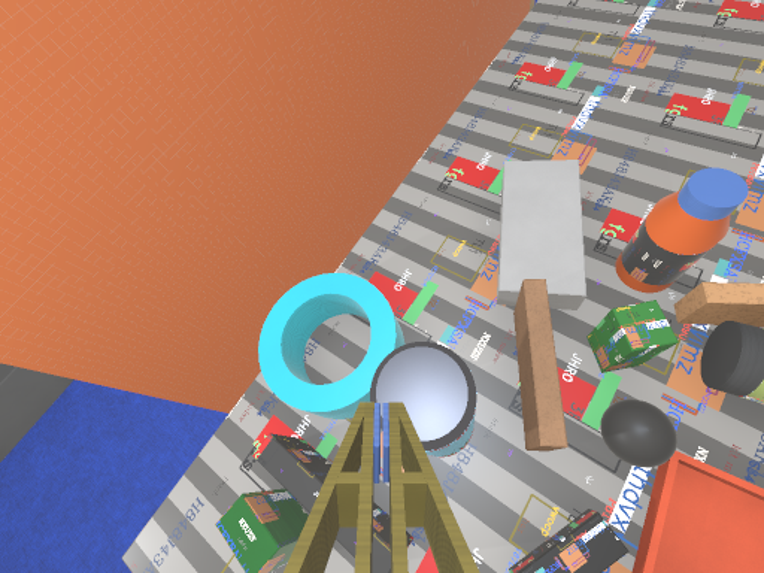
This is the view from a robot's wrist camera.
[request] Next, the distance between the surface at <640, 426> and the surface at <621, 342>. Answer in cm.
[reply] 5.2
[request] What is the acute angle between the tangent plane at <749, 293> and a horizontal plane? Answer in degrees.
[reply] 0
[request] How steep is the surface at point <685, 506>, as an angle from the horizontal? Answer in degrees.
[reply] 0
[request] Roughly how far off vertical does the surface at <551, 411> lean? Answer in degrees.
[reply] 90
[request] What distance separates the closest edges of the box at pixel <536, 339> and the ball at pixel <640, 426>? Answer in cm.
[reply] 3.3
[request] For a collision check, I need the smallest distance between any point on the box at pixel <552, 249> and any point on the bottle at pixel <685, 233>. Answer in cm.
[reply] 3.2
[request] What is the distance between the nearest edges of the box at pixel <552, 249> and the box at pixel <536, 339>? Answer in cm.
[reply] 0.5
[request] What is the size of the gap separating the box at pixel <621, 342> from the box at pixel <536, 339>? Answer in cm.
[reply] 4.0
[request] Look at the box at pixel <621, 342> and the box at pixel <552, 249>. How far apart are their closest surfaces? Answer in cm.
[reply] 2.4
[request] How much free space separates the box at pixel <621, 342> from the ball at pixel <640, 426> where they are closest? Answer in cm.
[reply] 2.4
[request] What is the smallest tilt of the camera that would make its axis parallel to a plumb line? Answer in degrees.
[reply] 28
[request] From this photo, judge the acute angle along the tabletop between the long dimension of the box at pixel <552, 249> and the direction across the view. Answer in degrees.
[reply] 80
